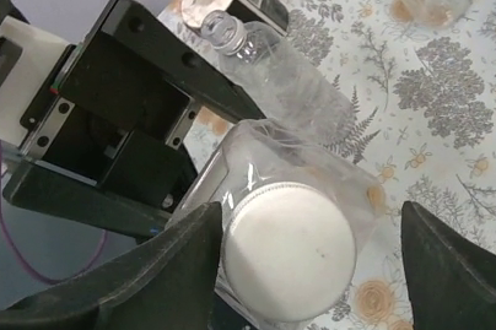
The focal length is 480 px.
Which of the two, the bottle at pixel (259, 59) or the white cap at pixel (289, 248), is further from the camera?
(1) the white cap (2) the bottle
2
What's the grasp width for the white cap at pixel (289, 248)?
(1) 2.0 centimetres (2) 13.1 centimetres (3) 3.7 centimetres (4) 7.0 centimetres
3
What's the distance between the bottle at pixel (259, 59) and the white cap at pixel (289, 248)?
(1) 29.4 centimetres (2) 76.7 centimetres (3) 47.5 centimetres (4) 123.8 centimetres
1
